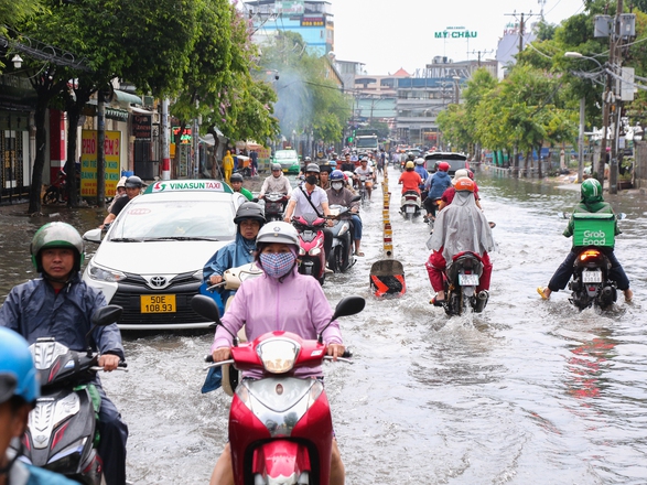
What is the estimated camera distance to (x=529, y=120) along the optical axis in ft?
205

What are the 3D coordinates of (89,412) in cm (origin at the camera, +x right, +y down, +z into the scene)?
(-98, 71, 422)

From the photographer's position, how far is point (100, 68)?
24.3 metres

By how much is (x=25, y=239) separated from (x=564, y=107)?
172 ft

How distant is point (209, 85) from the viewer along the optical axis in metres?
29.7

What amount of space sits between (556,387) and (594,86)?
145ft

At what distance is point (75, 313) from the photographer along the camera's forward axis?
15.9ft

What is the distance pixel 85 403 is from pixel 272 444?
2.65 feet

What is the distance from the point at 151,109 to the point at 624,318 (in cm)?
3860

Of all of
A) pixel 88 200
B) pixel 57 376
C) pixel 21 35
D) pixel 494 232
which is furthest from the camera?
pixel 88 200

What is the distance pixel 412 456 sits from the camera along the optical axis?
258 inches

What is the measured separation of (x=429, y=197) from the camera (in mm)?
23187

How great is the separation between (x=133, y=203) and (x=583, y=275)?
5.37 metres

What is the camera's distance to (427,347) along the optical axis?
10213mm

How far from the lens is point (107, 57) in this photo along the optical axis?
78.4 ft

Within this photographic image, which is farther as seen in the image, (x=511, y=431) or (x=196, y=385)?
(x=196, y=385)

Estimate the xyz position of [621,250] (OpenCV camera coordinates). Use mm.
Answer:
(5776, 161, 19391)

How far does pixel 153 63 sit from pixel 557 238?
1056cm

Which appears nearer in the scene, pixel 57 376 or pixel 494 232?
pixel 57 376

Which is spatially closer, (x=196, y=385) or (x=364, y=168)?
(x=196, y=385)

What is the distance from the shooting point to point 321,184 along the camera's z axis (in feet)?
56.6

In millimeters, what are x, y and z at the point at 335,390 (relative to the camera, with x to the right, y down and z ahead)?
(101, 1233, 8343)

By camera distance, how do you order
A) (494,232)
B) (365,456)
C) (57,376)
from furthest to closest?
(494,232) → (365,456) → (57,376)
